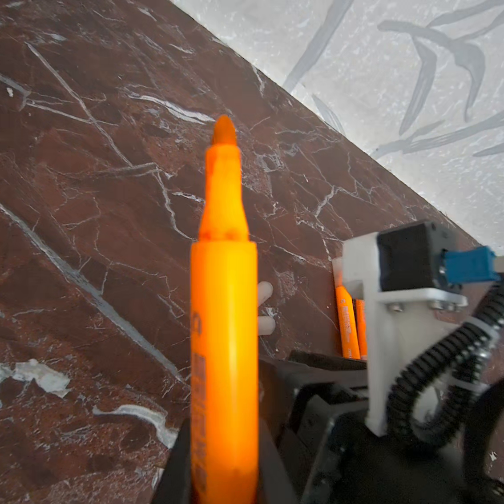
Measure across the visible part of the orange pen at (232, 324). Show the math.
Real size ≈ 1.4 cm
Opposite edges: (191, 324), (257, 324)
Size in the image = 257 − 191 = 66 px
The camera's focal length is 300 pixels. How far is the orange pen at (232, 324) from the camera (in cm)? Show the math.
Distance from the camera = focal length × real size ÷ size in the image = 300 × 1.4 ÷ 66 = 6.4 cm
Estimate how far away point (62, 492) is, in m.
0.163
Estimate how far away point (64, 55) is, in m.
0.288
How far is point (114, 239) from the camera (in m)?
0.236
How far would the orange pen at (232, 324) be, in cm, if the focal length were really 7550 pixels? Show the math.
Distance from the camera = focal length × real size ÷ size in the image = 7550 × 1.4 ÷ 66 = 160.2 cm
